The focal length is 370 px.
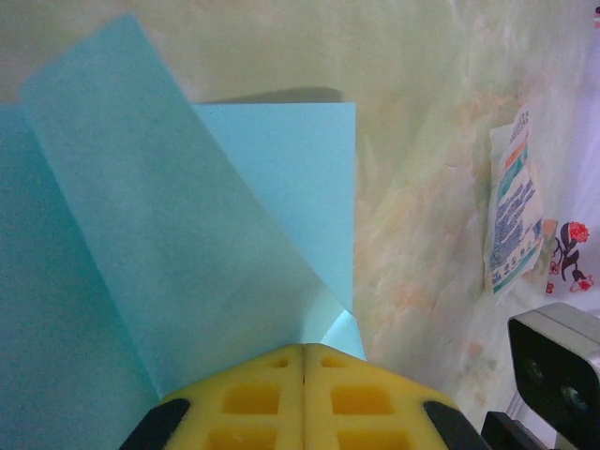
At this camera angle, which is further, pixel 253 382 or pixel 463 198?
pixel 463 198

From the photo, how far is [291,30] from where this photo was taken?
80 mm

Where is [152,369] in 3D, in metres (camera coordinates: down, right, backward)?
(0.027, -0.027, -0.067)

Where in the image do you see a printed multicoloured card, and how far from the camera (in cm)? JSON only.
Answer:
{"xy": [515, 211], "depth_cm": 24.2}

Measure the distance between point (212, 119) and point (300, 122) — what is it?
0.023 metres

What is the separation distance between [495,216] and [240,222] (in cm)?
19.2

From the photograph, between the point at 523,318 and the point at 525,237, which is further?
the point at 525,237

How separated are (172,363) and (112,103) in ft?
0.152

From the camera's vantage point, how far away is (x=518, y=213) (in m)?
0.246

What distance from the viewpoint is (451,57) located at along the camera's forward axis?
14.7 cm

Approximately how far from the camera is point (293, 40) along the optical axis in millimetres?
81

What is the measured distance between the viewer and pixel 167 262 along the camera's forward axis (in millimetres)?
65

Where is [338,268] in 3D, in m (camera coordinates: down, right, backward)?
(0.013, 0.011, -0.106)

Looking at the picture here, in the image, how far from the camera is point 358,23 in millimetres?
97

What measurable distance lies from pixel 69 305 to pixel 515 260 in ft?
0.875

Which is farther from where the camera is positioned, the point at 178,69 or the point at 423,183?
the point at 423,183

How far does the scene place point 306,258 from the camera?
0.093 meters

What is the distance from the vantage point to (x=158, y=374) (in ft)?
0.222
